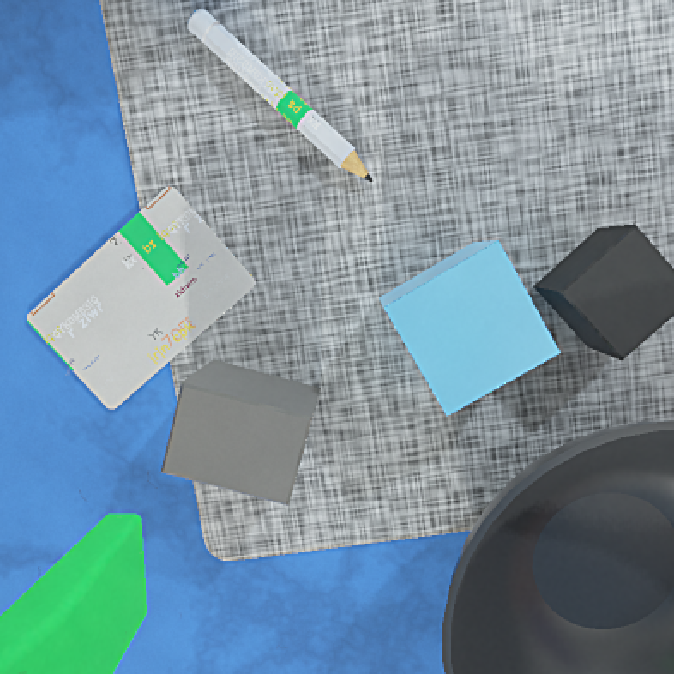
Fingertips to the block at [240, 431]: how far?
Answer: 123 millimetres
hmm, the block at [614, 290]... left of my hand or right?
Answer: Right
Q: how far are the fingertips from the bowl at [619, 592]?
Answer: 212 millimetres
